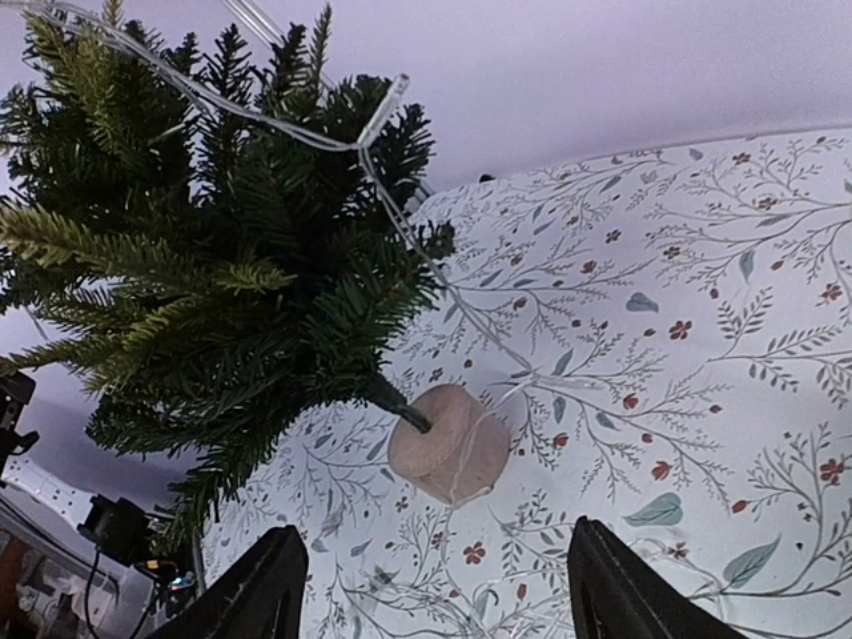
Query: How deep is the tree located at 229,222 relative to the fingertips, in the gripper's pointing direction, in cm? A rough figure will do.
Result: Close to 11 centimetres.
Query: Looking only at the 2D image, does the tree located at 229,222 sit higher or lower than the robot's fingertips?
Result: In the 2D image, the tree located at 229,222 appears higher than the robot's fingertips.
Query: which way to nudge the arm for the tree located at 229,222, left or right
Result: From what I can see, left.
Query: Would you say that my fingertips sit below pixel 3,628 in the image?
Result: No.
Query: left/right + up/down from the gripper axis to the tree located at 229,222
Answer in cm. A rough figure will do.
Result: The gripper should go 8 centimetres to the left and 5 centimetres up.
